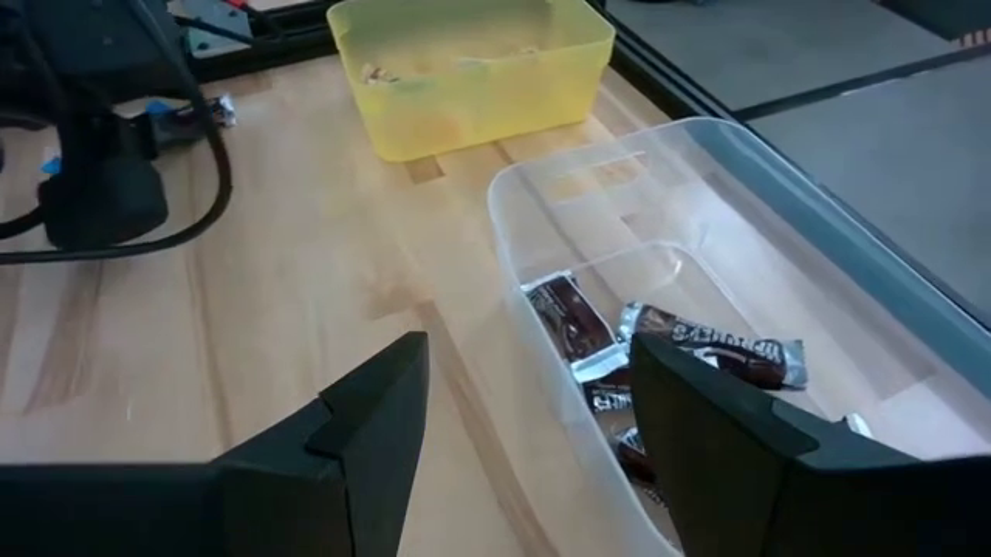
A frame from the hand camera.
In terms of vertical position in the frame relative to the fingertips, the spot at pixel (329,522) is further down.
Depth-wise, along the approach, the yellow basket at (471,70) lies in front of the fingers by 25 centimetres.
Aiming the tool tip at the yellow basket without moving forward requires 2 centimetres left and 7 centimetres up.
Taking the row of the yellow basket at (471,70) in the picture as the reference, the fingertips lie below it.
